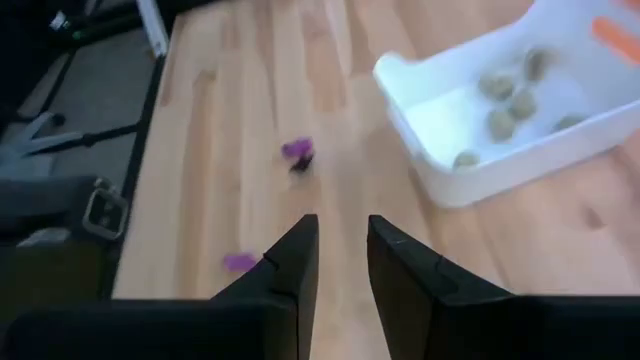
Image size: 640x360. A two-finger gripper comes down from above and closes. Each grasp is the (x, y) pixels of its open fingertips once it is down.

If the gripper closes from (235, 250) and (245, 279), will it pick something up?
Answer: Yes

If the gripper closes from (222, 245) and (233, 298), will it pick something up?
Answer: No

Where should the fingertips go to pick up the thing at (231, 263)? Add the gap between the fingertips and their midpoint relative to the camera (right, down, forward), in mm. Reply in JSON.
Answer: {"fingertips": [[238, 284], [243, 248]], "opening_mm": 35, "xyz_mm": [-73, 82, 308]}

